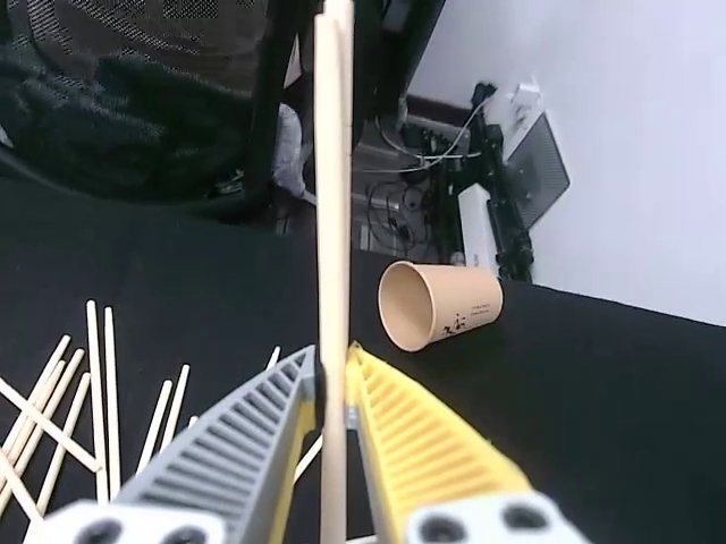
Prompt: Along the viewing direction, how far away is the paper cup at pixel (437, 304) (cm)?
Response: approx. 38.8 cm

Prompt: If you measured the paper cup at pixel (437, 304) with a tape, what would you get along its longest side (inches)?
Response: approx. 4.2 in

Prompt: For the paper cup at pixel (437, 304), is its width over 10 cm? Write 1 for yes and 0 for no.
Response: 0

